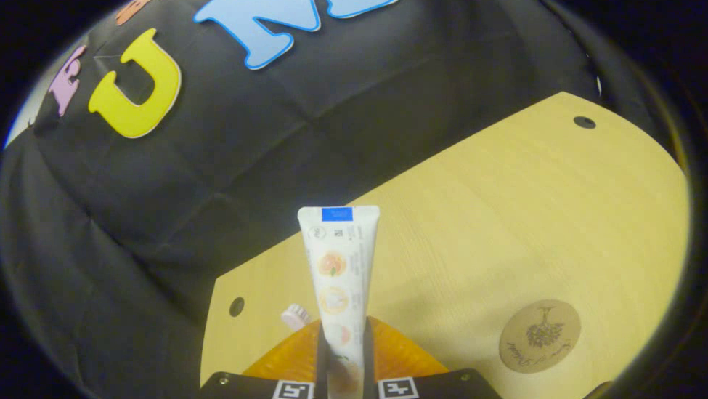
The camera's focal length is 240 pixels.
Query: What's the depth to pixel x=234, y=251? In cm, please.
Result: 60.8 centimeters
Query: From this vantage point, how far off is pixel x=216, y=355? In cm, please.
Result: 34.0 centimeters
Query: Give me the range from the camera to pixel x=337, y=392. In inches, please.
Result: 4.1 inches
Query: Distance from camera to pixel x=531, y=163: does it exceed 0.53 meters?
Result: no
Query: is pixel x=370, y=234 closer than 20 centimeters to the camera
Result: yes
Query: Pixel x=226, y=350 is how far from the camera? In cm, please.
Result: 34.4 centimeters
